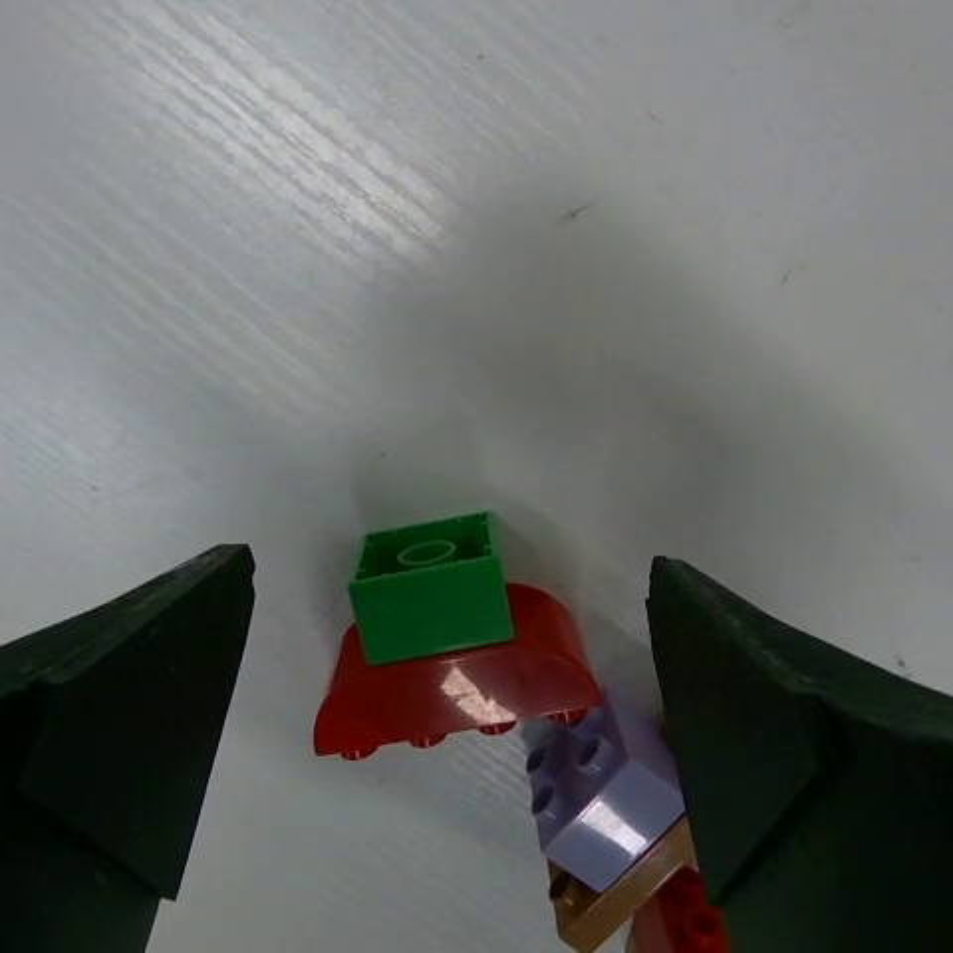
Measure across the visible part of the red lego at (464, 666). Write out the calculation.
Physical span ≈ 5.5 cm
Opposite edges: (330, 690), (580, 646)
Apparent span = √((580 − 330)² + (690 − 646)²) = 254 px
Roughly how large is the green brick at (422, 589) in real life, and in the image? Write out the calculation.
Physical span ≈ 3.2 cm
Opposite edges: (351, 603), (503, 575)
Apparent span = √((503 − 351)² + (603 − 575)²) = 155 px
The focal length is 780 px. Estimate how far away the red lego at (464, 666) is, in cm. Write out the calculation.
Distance = focal length × physical span ÷ apparent span = 780 × 5.5 ÷ 254 = 16.9 cm
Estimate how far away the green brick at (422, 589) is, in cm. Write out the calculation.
Distance = focal length × physical span ÷ apparent span = 780 × 3.2 ÷ 155 = 16.1 cm
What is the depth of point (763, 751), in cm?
8.8
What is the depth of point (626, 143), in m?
0.17
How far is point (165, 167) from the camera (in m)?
0.17
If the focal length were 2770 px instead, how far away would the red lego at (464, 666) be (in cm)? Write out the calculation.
Distance = focal length × physical span ÷ apparent span = 2770 × 5.5 ÷ 254 = 60.0 cm
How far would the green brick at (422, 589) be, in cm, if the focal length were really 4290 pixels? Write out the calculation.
Distance = focal length × physical span ÷ apparent span = 4290 × 3.2 ÷ 155 = 88.6 cm
